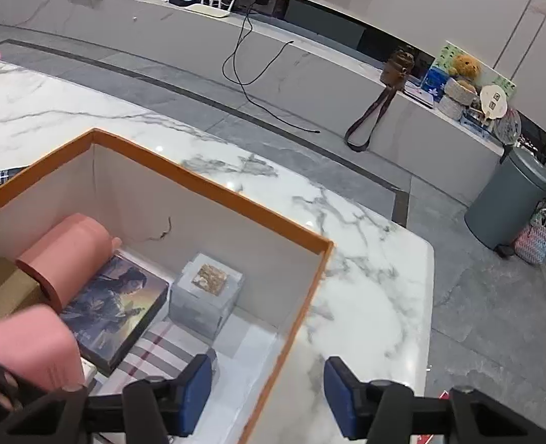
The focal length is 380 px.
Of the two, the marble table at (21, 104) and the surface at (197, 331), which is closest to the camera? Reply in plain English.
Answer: The surface at (197, 331) is nearer the lens.
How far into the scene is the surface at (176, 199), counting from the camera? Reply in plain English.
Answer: That's 29.2 cm.
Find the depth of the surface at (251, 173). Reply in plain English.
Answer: Roughly 50.6 cm from the viewpoint.
